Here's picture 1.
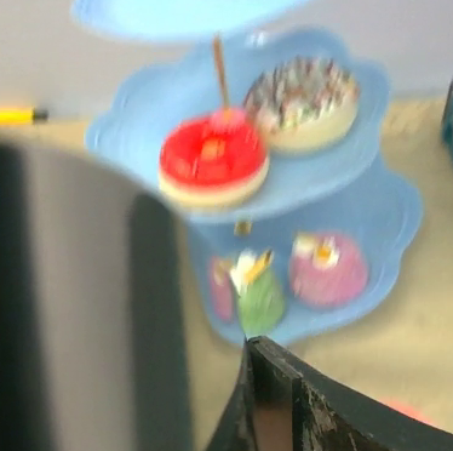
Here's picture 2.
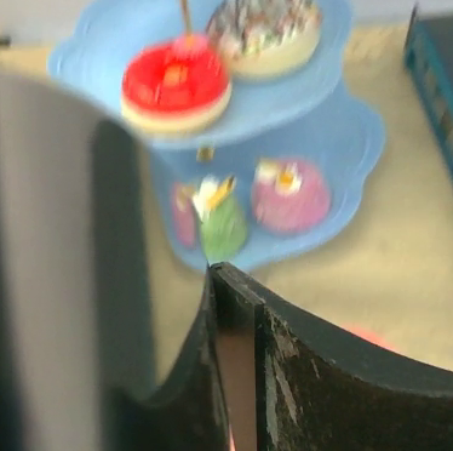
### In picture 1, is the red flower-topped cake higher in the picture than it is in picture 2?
no

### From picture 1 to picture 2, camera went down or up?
down

